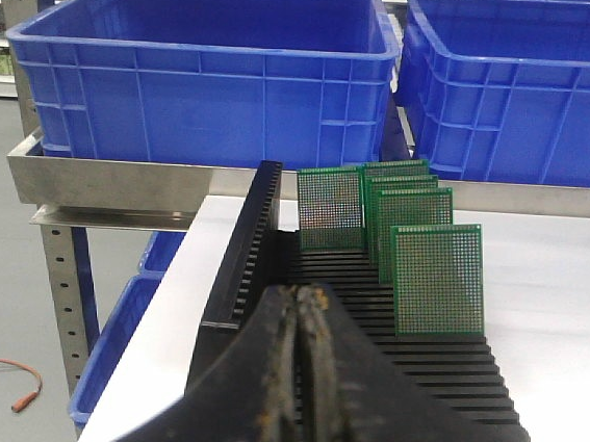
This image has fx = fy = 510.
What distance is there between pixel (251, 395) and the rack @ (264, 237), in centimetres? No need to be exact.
They're about 29 centimetres apart.

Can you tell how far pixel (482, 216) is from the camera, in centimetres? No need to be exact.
It's about 60 centimetres away.

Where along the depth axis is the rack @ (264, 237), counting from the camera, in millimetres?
The rack @ (264, 237) sits about 364 millimetres away.

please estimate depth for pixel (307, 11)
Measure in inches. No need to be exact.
31 inches or so.

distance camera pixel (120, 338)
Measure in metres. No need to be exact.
Estimated at 0.96 metres.

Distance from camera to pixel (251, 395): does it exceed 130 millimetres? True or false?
False.

